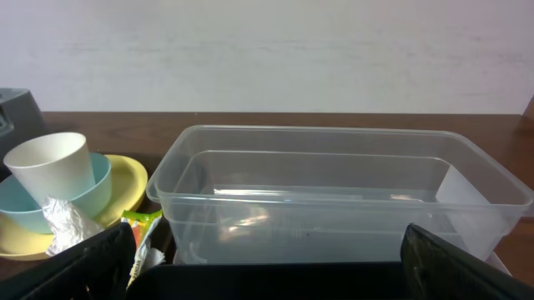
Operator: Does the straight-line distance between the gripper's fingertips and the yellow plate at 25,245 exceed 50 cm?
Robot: no
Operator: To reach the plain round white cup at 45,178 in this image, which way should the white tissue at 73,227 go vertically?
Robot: up
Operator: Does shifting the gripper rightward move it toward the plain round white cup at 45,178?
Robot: no
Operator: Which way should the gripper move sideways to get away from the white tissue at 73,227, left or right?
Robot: right
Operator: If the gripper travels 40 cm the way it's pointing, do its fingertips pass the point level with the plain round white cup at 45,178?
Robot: yes
